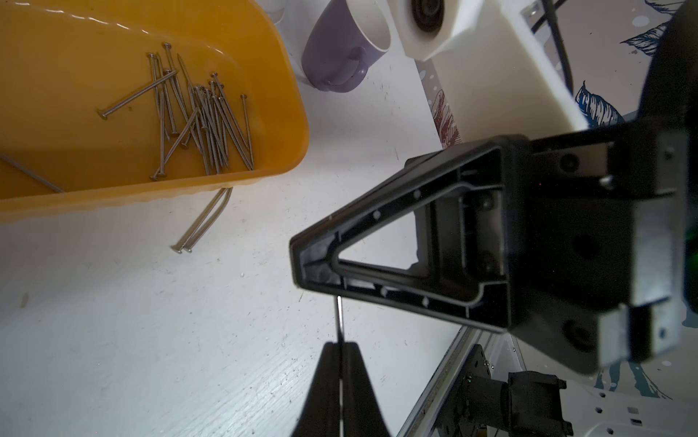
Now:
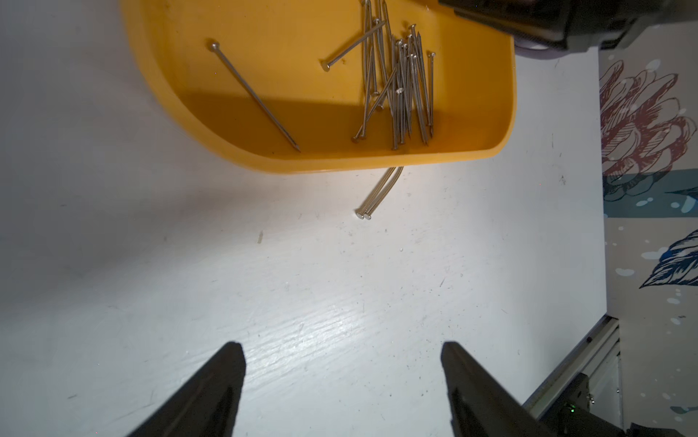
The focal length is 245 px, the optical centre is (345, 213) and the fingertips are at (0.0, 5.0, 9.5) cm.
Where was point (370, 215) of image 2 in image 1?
[192, 248]
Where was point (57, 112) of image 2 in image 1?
out of view
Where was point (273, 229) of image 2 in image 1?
[45, 287]
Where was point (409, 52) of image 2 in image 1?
[212, 94]
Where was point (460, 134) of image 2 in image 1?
[279, 154]
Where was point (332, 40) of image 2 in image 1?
[113, 92]
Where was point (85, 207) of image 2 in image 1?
out of view
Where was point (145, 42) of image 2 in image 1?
out of view
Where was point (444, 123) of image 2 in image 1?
[266, 151]
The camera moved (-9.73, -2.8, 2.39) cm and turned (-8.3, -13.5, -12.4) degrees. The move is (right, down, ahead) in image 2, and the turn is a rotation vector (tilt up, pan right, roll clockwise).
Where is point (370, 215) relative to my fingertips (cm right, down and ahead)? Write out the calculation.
In image 1: (192, 248)
Lens distortion: small
With the camera's turn undone = (192, 248) rotated by (8.3, 13.5, 12.4) degrees = (263, 186)
Parallax in x = 263 − 370 = -107 px
Pixels from centre = 263 − 345 = -82 px
Depth = (focal length × move right − pixels from centre × move ahead) / parallax = (245 × (-9.73) − (-82) × 2.39) / (-107) = (-2383.85 − (-195.98)) / (-107) = -2187.87 / (-107) = 20.4 cm
Right of the camera = (x − centre x) × depth / focal length = (370 − 345) × 20.4 / 245 = 2.1 cm
Down from the camera = (y − centre y) × depth / focal length = (215 − 213) × 20.4 / 245 = 0.2 cm
From the fingertips = (right, down, depth) − fingertips = (2.1, 0.2, 20.4) − (0.0, 5.0, 9.5) = (2.1, -4.8, 10.9) cm
Between the fingers? no
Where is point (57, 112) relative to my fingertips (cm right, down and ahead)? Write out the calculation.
In image 1: out of view, so can't triangulate
Depth ≈ 11.5 cm
Right of the camera ≈ -13.6 cm
Down from the camera ≈ -4.5 cm
From the fingertips = (right, down, depth) − fingertips = (-13.6, -4.5, 11.5) − (0.0, 5.0, 9.5) = (-13.6, -9.5, 2.0) cm
Between the fingers? no
